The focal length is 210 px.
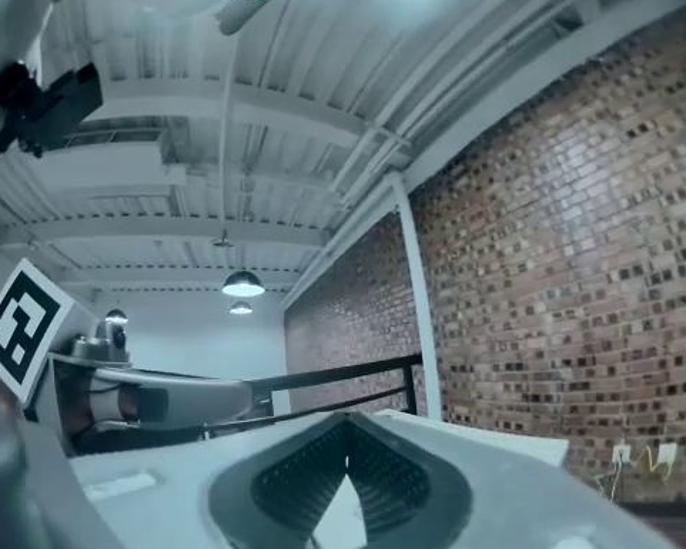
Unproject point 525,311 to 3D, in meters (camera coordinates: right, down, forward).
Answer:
(1.014, 0.179, 0.974)

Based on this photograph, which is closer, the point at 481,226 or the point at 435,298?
the point at 481,226

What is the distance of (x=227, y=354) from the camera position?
4.749 metres

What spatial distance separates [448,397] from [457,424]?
0.210m

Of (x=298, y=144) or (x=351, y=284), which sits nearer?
(x=298, y=144)

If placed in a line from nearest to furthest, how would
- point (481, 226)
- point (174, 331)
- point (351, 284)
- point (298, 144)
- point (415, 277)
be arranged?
point (481, 226), point (415, 277), point (298, 144), point (351, 284), point (174, 331)

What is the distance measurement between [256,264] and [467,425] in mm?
4539

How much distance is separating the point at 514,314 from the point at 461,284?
0.420 meters

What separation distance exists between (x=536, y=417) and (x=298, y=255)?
169.28 inches

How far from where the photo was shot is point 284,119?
1429 mm

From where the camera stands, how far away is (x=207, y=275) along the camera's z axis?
423.9 centimetres

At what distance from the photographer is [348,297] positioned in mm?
2839

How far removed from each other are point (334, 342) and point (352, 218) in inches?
71.24

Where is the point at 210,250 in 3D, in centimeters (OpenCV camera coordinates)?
(-241.2, -48.7, 363.3)

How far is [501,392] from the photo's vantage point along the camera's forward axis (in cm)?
100.1

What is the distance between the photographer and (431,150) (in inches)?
66.28

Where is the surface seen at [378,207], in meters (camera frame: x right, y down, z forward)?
(0.388, -0.742, 2.344)

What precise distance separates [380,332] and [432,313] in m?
0.740

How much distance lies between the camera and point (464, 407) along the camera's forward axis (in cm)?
120.0

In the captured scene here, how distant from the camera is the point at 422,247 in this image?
1752 mm

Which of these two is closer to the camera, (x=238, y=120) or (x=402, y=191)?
(x=238, y=120)

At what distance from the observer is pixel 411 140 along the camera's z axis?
1867mm

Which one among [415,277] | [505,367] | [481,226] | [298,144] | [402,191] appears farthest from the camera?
[298,144]
